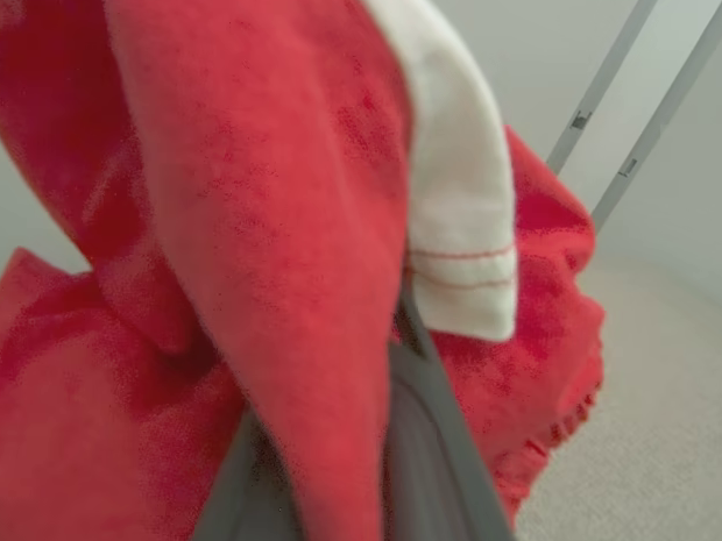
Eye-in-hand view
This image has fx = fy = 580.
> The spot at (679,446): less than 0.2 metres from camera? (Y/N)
N
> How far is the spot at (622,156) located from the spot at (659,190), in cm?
about 11 centimetres
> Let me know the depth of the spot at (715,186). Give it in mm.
about 977 millimetres
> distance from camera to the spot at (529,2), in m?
about 0.83 metres
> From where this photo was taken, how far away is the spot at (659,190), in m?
about 1.08 metres
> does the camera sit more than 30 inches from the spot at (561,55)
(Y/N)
Y
